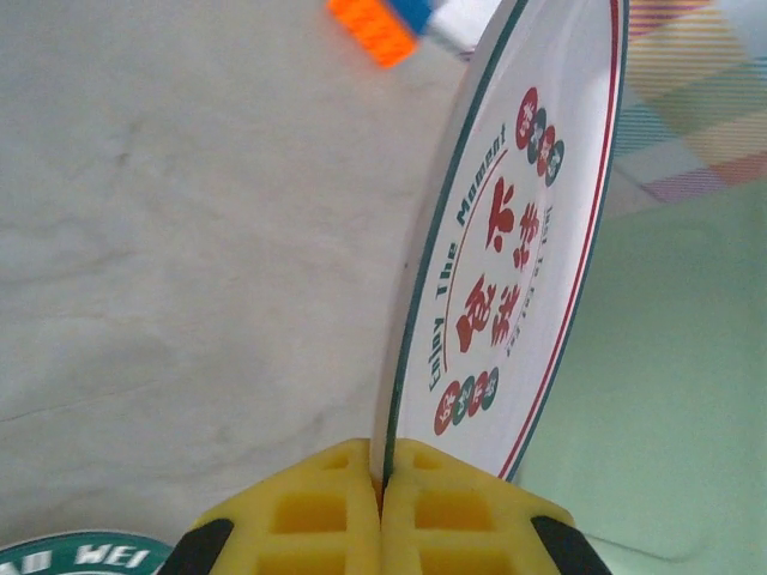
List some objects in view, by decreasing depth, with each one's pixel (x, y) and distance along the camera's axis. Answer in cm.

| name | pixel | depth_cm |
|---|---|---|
| plaid cloth | [692, 121] | 49.0 |
| green plastic tray | [652, 430] | 34.0 |
| orange toy block | [376, 28] | 33.2 |

